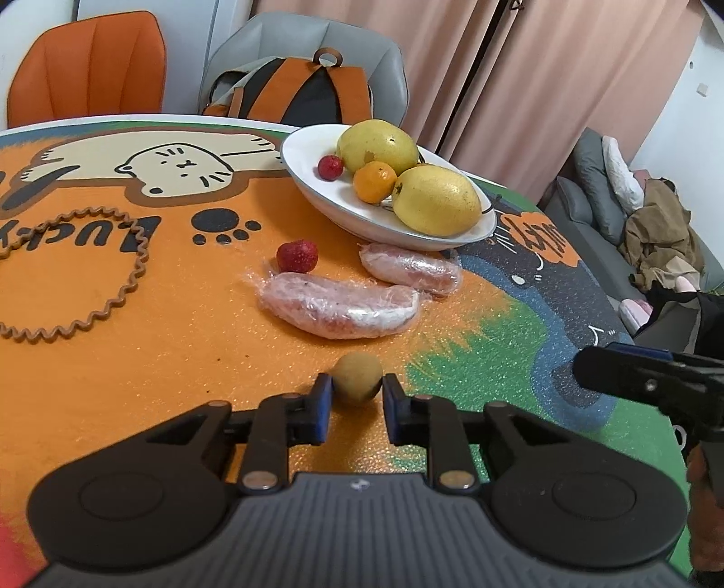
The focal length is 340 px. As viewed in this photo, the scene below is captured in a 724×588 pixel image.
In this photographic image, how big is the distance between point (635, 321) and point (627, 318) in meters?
0.034

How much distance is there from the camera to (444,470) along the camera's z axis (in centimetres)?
6.3

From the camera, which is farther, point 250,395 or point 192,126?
point 192,126

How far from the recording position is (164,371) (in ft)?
0.489

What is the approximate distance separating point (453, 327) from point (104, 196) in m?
0.304

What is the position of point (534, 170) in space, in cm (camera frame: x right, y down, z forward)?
(103.7, -77.0, 167.8)

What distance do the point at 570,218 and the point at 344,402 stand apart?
1.979 metres

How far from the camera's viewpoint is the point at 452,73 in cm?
121.5

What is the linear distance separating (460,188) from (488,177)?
1667 millimetres

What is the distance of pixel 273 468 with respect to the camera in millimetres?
64

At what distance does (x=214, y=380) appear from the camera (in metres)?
0.156

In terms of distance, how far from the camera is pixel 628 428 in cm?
21.8

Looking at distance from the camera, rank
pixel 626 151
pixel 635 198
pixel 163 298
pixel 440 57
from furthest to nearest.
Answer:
pixel 626 151 > pixel 635 198 > pixel 440 57 > pixel 163 298

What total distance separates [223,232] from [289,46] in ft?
2.208

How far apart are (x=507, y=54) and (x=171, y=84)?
1387 mm

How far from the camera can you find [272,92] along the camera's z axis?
554 mm

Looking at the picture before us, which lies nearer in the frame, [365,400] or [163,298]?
[365,400]

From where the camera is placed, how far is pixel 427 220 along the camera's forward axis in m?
0.260

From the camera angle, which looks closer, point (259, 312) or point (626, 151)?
point (259, 312)

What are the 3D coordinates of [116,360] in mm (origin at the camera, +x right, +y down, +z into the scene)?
(-127, 31, 142)

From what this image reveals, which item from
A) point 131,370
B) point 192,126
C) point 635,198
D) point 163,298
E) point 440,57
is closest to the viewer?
point 131,370

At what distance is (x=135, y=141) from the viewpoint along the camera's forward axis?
286mm

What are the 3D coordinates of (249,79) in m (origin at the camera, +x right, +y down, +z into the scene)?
(-0.228, -0.462, 0.565)
